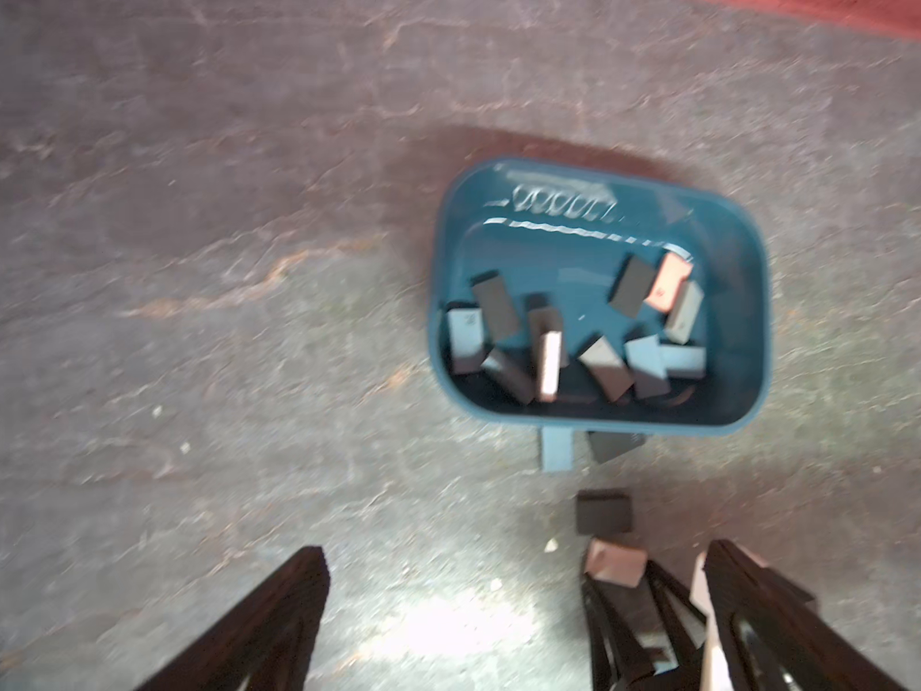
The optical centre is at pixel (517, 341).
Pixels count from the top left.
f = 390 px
What translation, in cm, carries the fingertip point onto the tilted pink eraser? Express it along the camera axes: x right, y up, z backward.
(7.8, -10.9, -20.5)
